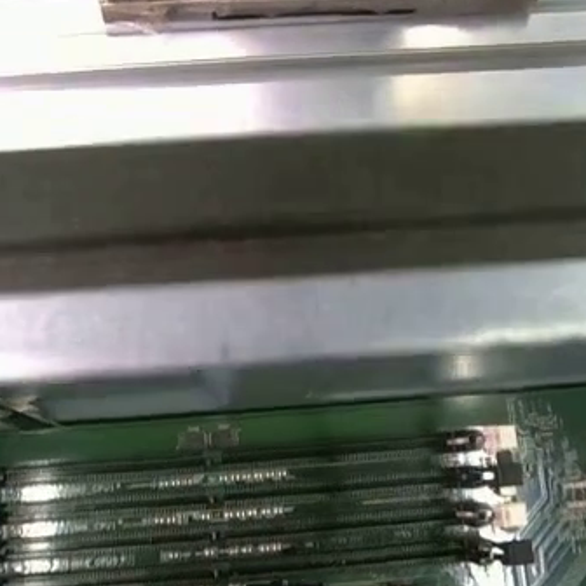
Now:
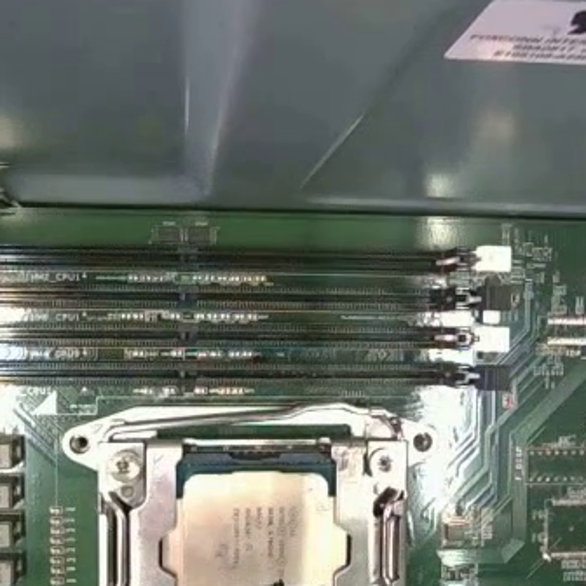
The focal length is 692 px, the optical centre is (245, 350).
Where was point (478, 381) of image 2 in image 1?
[503, 556]
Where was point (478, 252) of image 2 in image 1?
[485, 431]
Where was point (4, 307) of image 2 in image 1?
[45, 523]
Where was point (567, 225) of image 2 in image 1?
[568, 393]
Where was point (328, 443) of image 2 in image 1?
out of view
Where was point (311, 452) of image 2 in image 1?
out of view
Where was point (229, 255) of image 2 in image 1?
[251, 454]
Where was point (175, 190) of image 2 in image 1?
[196, 401]
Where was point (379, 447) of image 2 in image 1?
out of view
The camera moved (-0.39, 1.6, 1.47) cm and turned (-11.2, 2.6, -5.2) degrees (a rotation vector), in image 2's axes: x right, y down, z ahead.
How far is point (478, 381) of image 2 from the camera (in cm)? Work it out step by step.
Match in image 1: (503, 556)
Lens distortion: small
With the camera's turn undone = (503, 556) rotated by (11.2, -2.6, 5.2) degrees = (446, 433)
Shift in y = 433 - 381 = 52 px
Pixels from centre = 433 - 350 = 83 px
Depth = (focal length * move down - pixels from centre * move ahead) / shift = (692 * 1.6 - 83 * 1.47) / 52 = (1107.2 - 122.01) / 52 = 985.19 / 52 = 18.9 cm
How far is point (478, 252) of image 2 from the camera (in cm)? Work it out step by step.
Match in image 1: (485, 431)
Lens distortion: small
With the camera's turn undone = (485, 431) rotated by (11.2, -2.6, 5.2) degrees = (447, 315)
Shift in y = 315 - 252 = 63 px
Pixels from centre = 315 - 350 = -35 px
Depth = (focal length * move down - pixels from centre * move ahead) / shift = (692 * 1.6 - (-35) * 1.47) / 63 = (1107.2 - (-51.45)) / 63 = 1158.65 / 63 = 18.4 cm
